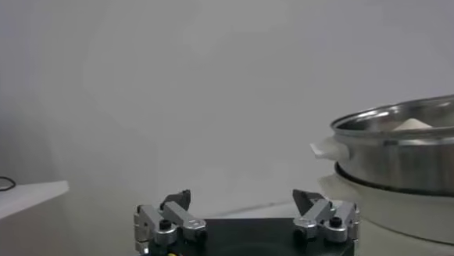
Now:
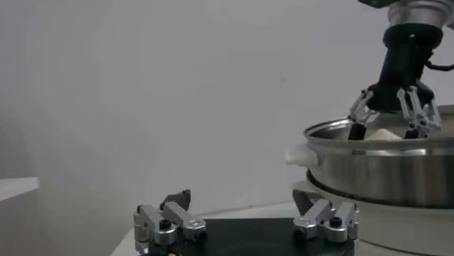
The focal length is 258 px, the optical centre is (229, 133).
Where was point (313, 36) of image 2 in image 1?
[329, 29]
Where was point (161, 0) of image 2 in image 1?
[175, 2]
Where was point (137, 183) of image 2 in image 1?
[159, 184]
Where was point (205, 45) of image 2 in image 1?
[220, 43]
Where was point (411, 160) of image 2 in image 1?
[449, 148]
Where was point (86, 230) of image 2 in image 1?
[111, 231]
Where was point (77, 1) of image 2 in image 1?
[94, 8]
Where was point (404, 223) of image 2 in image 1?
[444, 213]
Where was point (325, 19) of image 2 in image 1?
[341, 11]
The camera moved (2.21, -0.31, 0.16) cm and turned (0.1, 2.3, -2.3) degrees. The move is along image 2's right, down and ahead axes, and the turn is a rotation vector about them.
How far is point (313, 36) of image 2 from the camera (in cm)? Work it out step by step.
Match in image 1: (329, 29)
Lens distortion: small
Corrected for the turn = (329, 29) rotated by (-0.1, -2.3, 2.3) degrees = (321, 35)
Shift in x = 321 − 313 = 8 px, too small to triangulate
Depth ≈ 64.3 cm
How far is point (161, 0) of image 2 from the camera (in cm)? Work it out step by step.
Match in image 1: (175, 2)
Lens distortion: small
Corrected for the turn = (175, 2) rotated by (-0.1, -2.3, 2.3) degrees = (170, -1)
Shift in x = 170 − 161 = 9 px, too small to triangulate
Depth ≈ 63.7 cm
